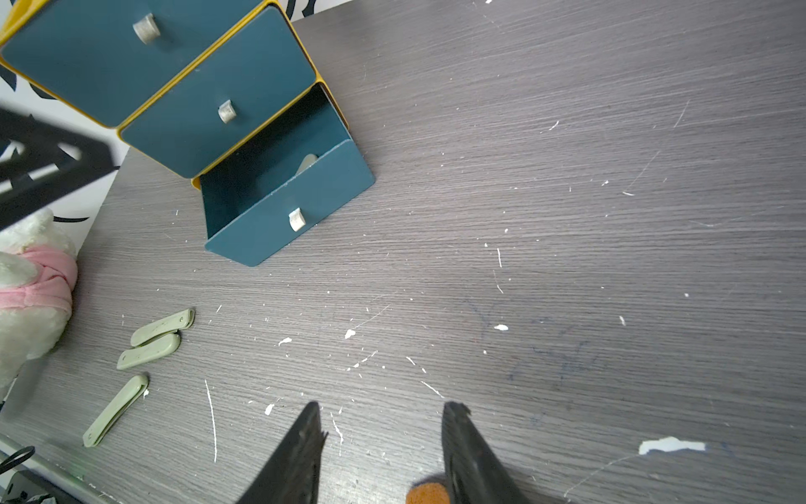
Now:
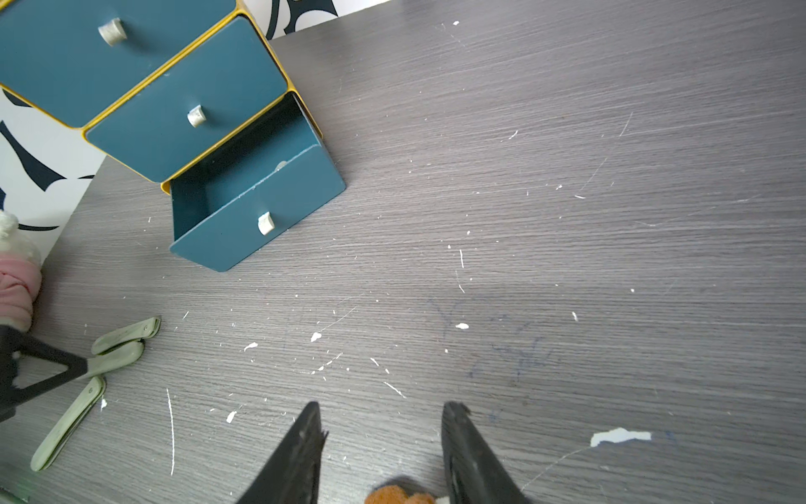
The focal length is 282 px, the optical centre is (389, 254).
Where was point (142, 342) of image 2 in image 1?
[178, 333]
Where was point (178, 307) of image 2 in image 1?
[210, 300]
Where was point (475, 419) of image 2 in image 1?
[516, 421]
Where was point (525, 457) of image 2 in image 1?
[569, 462]
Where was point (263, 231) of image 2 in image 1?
[295, 227]
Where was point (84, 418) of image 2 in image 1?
[130, 405]
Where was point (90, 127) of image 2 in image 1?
[125, 126]
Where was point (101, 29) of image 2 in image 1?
[136, 26]
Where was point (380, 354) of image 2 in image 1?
[417, 353]
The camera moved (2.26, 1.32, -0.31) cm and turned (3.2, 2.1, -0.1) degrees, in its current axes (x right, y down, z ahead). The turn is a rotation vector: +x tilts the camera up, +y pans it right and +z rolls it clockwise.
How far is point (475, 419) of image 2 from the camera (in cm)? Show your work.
Same point in image 1: (516, 421)
Lens distortion: small, but non-square pixels can throw off triangulation
Depth by eye ≈ 20.4 cm
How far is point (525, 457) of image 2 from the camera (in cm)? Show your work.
Same point in image 1: (569, 462)
Lens distortion: small, but non-square pixels can throw off triangulation
Depth by eye ≈ 18.6 cm
